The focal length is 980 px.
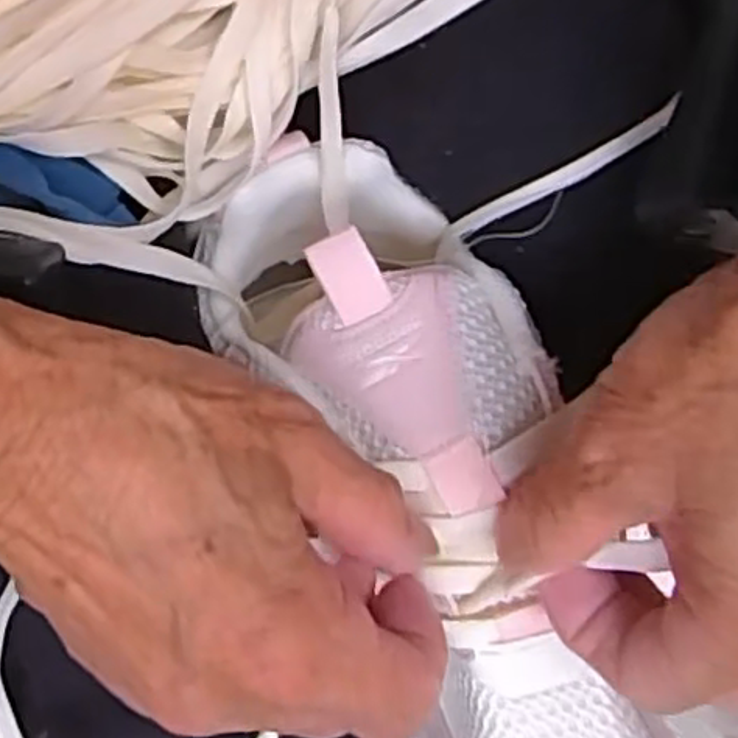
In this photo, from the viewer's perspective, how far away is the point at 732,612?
20.1 centimetres

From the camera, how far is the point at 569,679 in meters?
0.265

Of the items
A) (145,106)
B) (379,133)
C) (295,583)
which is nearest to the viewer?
(295,583)

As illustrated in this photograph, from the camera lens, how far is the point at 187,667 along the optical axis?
0.634 feet

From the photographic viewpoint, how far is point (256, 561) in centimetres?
19.2

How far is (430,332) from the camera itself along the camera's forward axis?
261 mm

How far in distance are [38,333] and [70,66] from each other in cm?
8.7

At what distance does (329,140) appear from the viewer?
29.3 cm

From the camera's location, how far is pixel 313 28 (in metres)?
0.278

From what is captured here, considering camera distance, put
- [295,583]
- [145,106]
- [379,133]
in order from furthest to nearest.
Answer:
[379,133], [145,106], [295,583]

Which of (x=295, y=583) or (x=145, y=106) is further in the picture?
(x=145, y=106)

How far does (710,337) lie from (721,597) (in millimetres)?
51

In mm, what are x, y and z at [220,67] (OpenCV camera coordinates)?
(-43, -88, 277)

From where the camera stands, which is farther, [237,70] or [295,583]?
[237,70]

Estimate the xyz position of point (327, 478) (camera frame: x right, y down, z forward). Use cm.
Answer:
(-1.0, 2.4, 21.7)

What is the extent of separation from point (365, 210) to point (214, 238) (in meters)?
0.050

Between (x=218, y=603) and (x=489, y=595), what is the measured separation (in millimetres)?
92

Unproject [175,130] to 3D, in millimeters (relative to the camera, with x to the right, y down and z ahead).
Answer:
(-58, -71, 283)

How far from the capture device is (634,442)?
0.665 feet

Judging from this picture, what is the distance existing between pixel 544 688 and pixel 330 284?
11.8cm

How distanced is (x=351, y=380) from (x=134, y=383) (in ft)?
0.273

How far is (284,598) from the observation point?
0.630 ft
